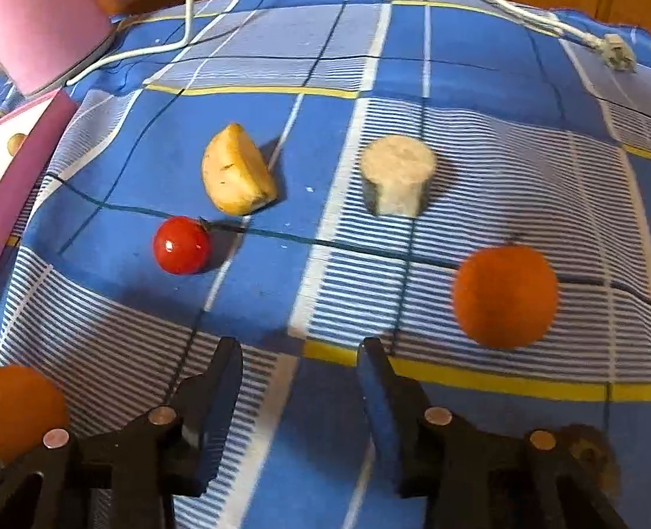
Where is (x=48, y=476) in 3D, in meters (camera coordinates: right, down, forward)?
(-0.055, 0.044, 0.048)

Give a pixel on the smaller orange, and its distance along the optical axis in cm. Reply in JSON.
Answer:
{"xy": [504, 297], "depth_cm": 10.4}

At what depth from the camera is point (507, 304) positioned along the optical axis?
10.4 cm

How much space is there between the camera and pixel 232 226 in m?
0.17

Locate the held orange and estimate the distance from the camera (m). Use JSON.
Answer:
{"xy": [18, 414], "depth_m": 0.078}

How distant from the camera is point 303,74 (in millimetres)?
221

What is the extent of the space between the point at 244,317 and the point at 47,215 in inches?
5.15

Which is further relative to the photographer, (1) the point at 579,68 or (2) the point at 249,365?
(1) the point at 579,68

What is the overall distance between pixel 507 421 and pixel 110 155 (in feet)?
0.85

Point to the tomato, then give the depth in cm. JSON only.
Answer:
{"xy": [181, 244], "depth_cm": 13.9}

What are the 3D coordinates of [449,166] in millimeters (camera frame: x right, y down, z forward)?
(63, -49, 172)

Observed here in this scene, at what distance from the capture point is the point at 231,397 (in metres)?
0.10

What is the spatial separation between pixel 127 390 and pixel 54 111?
0.777 ft

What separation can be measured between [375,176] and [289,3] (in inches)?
10.64

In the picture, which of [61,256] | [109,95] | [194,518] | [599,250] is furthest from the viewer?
[109,95]

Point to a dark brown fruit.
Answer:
(588, 452)

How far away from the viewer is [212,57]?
0.25 m

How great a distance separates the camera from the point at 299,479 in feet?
0.35

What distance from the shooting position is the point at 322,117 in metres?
0.20

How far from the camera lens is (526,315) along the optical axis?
10.2 cm

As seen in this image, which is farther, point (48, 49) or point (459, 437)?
point (48, 49)
